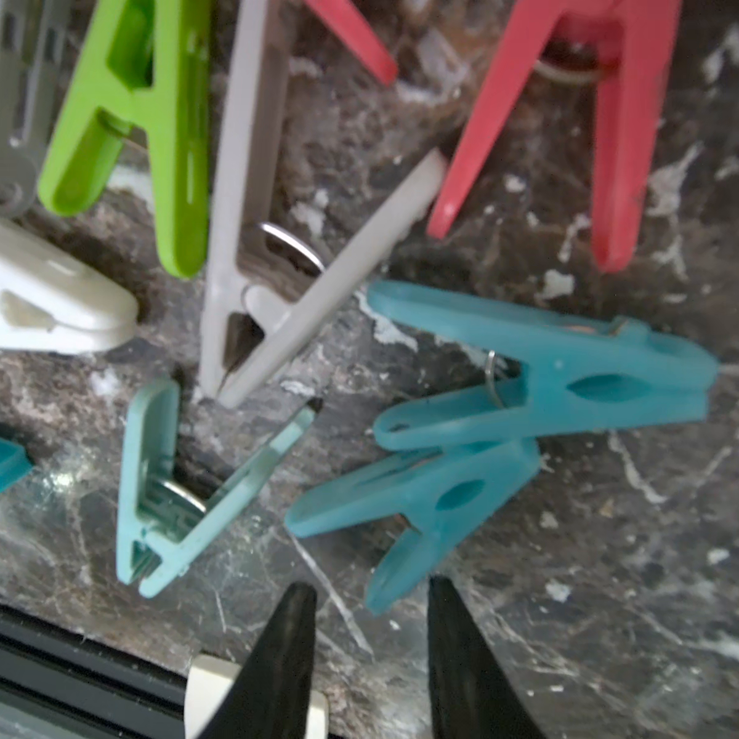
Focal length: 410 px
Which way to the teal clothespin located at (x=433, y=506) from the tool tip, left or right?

right

